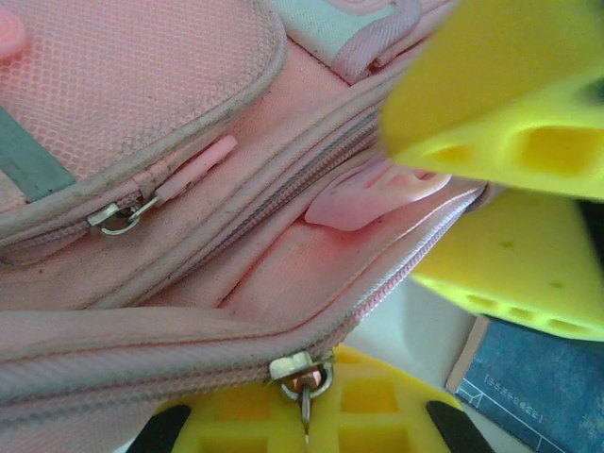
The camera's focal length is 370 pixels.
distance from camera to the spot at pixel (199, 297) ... 4.0 in
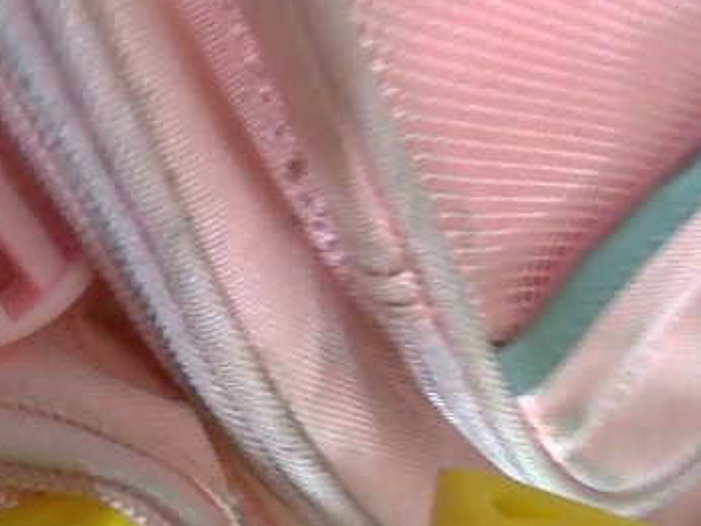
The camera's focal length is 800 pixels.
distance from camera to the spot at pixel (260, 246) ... 3.4 in
